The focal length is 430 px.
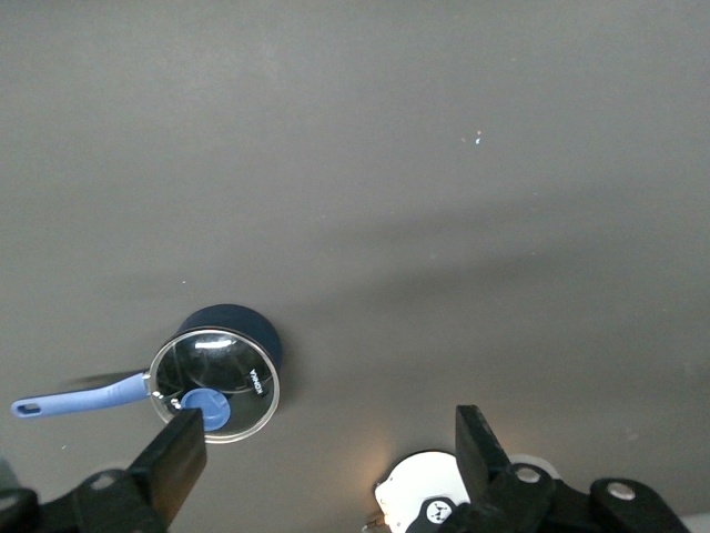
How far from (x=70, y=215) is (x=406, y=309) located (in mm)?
481

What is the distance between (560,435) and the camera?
0.738 meters

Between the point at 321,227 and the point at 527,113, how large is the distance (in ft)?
1.010

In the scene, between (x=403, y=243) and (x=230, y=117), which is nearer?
(x=230, y=117)

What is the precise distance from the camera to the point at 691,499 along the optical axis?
0.804 metres

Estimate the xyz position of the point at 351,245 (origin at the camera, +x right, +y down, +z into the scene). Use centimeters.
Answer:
(-1.1, -3.5, 60.4)

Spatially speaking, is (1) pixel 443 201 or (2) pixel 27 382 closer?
(1) pixel 443 201

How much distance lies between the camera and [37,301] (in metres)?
0.610

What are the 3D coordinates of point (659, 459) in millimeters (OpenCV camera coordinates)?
(541, 338, 766)

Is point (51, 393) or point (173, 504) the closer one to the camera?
point (173, 504)

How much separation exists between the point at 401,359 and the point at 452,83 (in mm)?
399

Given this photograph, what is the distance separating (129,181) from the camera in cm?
55.9

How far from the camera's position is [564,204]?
1.959ft

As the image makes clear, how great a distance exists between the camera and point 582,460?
0.759 metres

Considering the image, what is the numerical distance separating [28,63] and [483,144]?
565 millimetres

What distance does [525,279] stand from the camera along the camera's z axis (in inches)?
24.94

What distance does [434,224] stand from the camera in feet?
1.965

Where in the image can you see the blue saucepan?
(216, 382)
